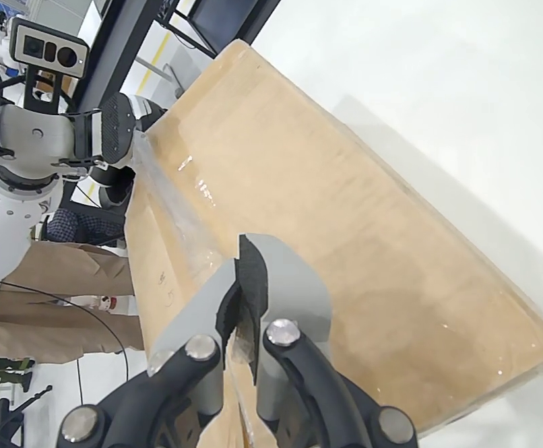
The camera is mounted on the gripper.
I want the one farther from the camera, the spot at pixel x=6, y=348 or the spot at pixel x=482, y=380.
1) the spot at pixel x=482, y=380
2) the spot at pixel x=6, y=348
2
When you look at this picture and think about how far things are from the camera, which would you say is nearer, the spot at pixel x=19, y=139 or the spot at pixel x=310, y=430?
1) the spot at pixel x=310, y=430
2) the spot at pixel x=19, y=139
1
From where the camera stands, is the spot at pixel x=517, y=21 or the spot at pixel x=541, y=263 closer?
1) the spot at pixel x=541, y=263
2) the spot at pixel x=517, y=21
1
Tell me the distance between the camera and the spot at pixel x=143, y=256.
1) 6.4 inches
2) 3.4 inches
3) 1.8 inches
4) 12.1 inches
4
The spot at pixel x=541, y=263 is how far from the spot at pixel x=19, y=139?
1) 4.8 inches
2) 16.7 inches
3) 8.9 inches
2
